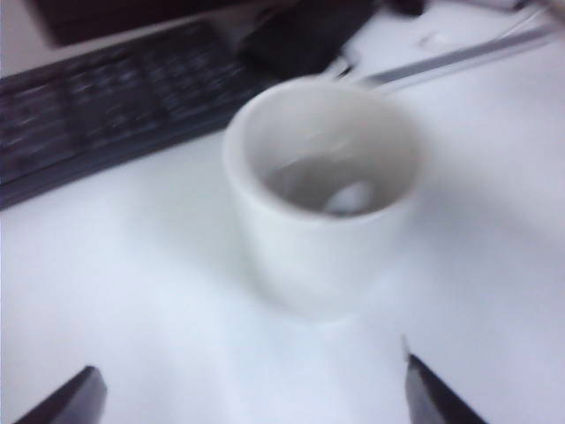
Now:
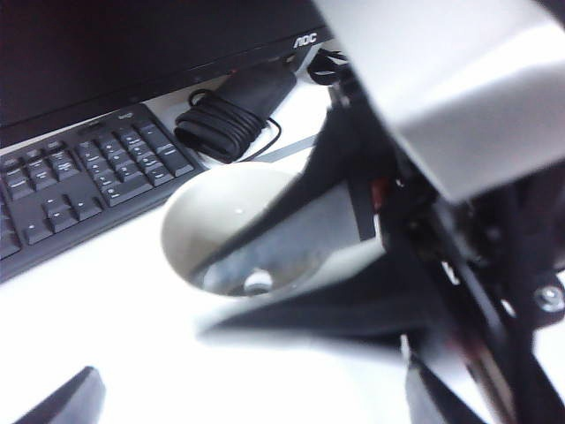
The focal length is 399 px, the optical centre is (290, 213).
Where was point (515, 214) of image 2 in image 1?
out of view
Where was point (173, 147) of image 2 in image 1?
[235, 69]
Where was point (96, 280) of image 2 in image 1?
[149, 195]
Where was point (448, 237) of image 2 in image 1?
out of view
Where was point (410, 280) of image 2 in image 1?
moved
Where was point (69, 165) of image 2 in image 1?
[131, 76]
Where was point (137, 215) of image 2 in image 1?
[193, 136]
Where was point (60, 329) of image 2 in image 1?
[111, 238]
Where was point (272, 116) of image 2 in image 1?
[343, 47]
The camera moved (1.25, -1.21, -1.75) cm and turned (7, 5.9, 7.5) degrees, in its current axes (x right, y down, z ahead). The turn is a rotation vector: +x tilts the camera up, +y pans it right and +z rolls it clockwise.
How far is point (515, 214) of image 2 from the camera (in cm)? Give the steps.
Match in image 1: out of view, so can't triangulate
Estimated depth ≈ 10.9 cm
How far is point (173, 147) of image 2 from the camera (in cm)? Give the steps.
Match in image 1: (235, 69)
Lens distortion: small
Corrected for the turn = (235, 69) rotated by (-7, -5.9, -7.5) degrees = (180, 130)
Disparity in y = 130 − 147 = -17 px
Pixels from centre = 130 − 213 = -83 px
Depth = (focal length × move down − pixels from centre × move ahead) ÷ disparity = (399 × (-1.21) − (-83) × (-1.75)) ÷ (-17) = (-482.79 − 145.25) ÷ (-17) = -628.04 ÷ (-17) = 36.9 cm
